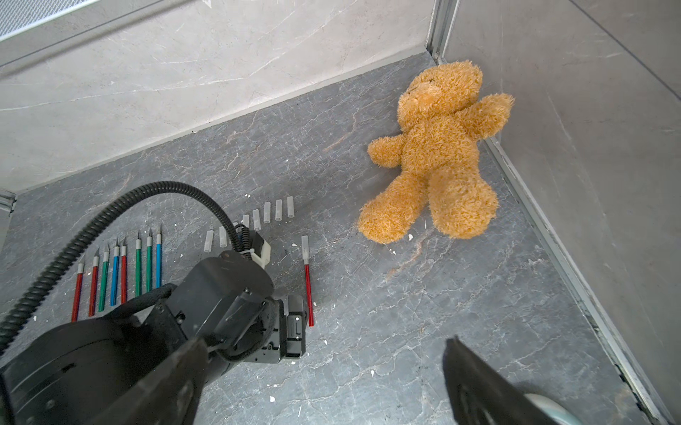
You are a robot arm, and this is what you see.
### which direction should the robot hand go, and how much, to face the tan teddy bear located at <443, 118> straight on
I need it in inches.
It needs 7in right and 2in up.

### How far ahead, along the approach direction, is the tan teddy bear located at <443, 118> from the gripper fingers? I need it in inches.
Something like 13in.

